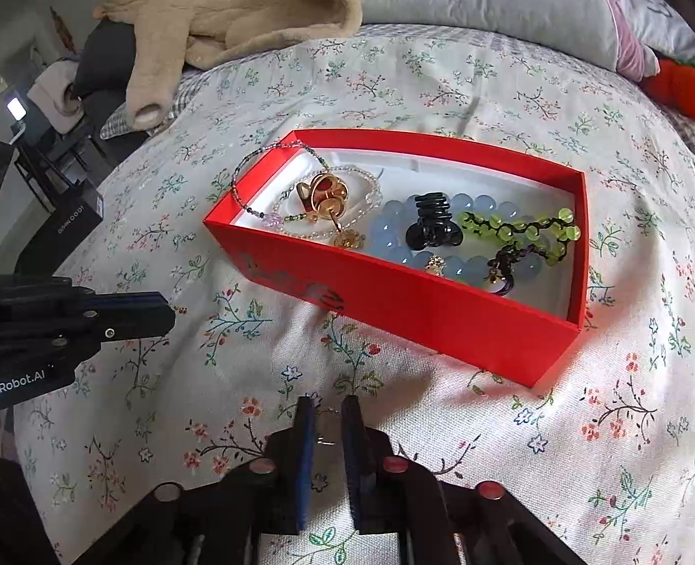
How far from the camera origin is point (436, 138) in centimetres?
15.0

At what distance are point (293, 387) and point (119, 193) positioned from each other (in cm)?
39.9

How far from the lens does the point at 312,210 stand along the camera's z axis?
14.7 cm

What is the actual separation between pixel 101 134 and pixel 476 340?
4.707 ft

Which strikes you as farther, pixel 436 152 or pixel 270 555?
pixel 436 152

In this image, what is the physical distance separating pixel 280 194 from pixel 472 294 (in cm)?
13.4

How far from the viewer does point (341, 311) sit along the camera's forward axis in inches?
6.29

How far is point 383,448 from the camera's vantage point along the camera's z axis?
8.3cm

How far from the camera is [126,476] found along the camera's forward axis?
0.123 meters

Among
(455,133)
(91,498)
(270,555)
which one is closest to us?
(270,555)

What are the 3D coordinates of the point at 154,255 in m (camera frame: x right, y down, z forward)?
(-0.162, -0.028, 0.229)

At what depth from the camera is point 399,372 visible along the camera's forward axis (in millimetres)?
131

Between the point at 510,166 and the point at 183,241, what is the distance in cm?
23.6

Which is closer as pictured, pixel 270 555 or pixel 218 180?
pixel 270 555

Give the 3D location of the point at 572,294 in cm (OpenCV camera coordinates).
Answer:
(8.2, 0.1, 9.3)

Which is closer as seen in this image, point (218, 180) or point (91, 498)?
point (91, 498)

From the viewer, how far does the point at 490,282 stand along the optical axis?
0.105 m

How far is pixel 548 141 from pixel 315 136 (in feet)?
0.722

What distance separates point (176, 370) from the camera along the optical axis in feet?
0.539

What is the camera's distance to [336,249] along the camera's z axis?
4.55 inches

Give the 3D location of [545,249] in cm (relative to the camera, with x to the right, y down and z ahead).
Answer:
(7.6, -1.5, 10.3)

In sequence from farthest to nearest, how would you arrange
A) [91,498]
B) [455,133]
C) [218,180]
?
[218,180]
[455,133]
[91,498]

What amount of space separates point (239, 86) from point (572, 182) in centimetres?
56.1
